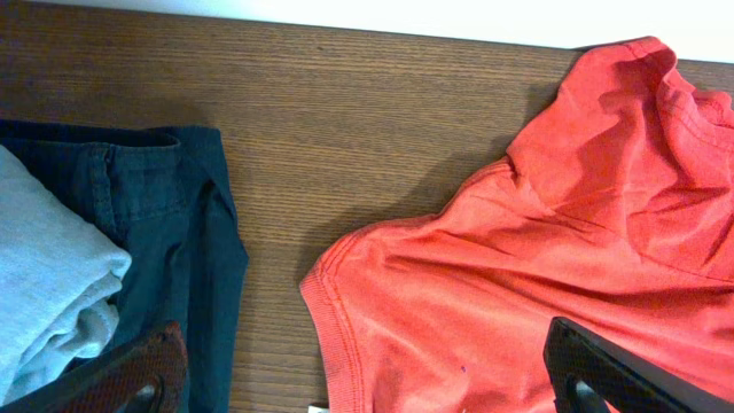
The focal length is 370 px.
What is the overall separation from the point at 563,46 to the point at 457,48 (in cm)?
7.8

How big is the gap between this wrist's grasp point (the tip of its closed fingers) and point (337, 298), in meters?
0.139

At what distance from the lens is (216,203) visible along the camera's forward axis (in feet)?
0.734

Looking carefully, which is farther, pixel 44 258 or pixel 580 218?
pixel 580 218

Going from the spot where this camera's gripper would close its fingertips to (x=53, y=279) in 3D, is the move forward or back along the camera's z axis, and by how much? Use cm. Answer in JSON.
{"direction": "forward", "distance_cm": 5.7}

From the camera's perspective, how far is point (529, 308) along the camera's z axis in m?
0.237

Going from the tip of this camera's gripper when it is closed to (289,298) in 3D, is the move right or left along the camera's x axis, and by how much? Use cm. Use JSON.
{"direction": "left", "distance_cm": 4.9}

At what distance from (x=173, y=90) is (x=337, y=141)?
0.112 m

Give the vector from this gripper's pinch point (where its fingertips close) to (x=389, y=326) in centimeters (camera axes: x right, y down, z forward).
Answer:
(1.4, 4.0, 13.7)

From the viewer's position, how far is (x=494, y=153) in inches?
9.98

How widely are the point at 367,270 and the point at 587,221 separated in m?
0.149

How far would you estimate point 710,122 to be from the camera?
263 mm

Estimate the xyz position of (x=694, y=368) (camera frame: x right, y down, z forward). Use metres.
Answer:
(0.215, 0.107, 0.243)

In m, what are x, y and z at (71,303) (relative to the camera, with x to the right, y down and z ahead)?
(-0.130, 0.042, 0.161)

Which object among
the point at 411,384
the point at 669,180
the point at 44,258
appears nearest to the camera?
the point at 44,258

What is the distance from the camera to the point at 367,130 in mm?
249

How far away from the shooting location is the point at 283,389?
230mm

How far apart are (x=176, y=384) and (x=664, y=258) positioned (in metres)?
0.293

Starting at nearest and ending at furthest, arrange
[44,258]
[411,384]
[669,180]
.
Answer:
1. [44,258]
2. [411,384]
3. [669,180]

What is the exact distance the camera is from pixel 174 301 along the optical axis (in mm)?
203

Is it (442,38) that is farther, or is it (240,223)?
(442,38)

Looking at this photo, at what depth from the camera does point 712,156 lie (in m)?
0.255

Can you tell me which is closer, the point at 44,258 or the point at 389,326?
the point at 44,258

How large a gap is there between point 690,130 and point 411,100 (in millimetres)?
198

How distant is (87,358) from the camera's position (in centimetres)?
17.0

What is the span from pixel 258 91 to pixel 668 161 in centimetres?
28.3

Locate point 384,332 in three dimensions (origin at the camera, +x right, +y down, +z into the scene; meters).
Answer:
(0.010, 0.078, 0.231)
